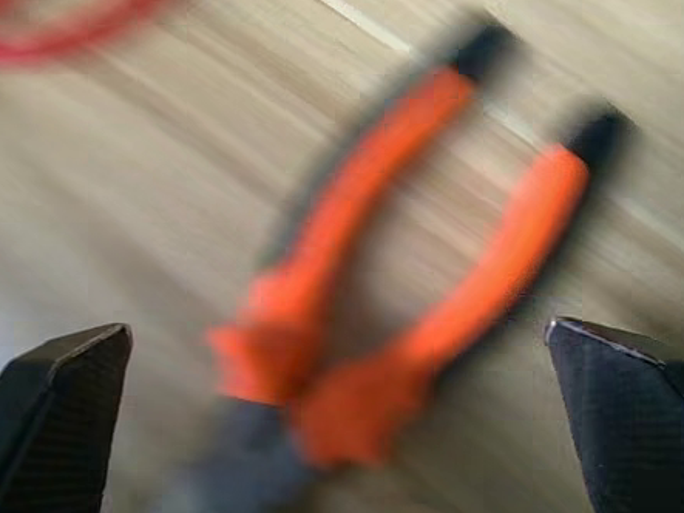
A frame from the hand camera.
(1) Of the two, the surface at x=476, y=16 and the orange-and-black pliers at x=394, y=345, which is closest to the camera?
Solution: Should be the orange-and-black pliers at x=394, y=345.
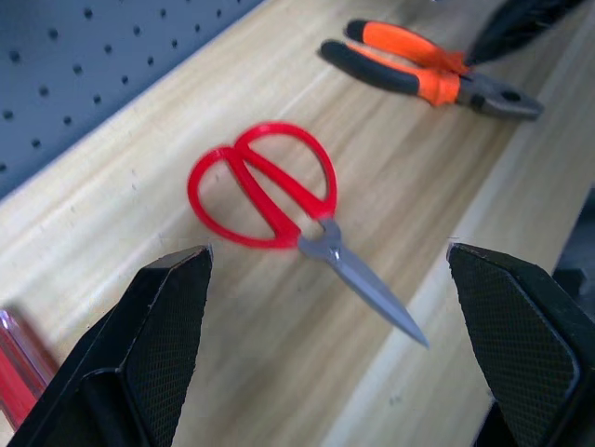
(2) Of the two, the scissors at x=271, y=191 and the surface at x=242, y=48, which is closest to the camera?
Solution: Should be the scissors at x=271, y=191.
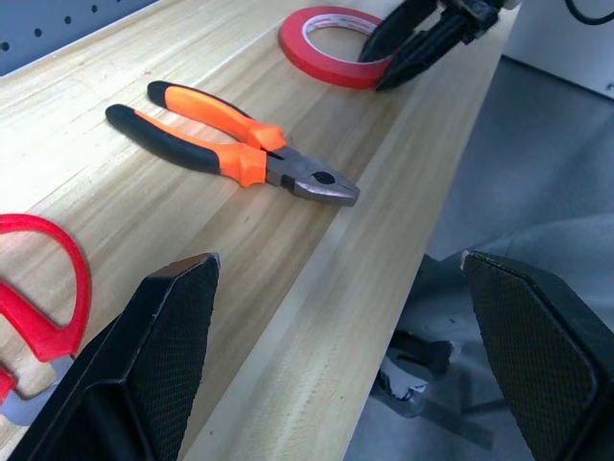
(3) Of the two, the tape at x=332, y=43 and the surface at x=346, y=380, which is closest to the camera?
Solution: Should be the surface at x=346, y=380.
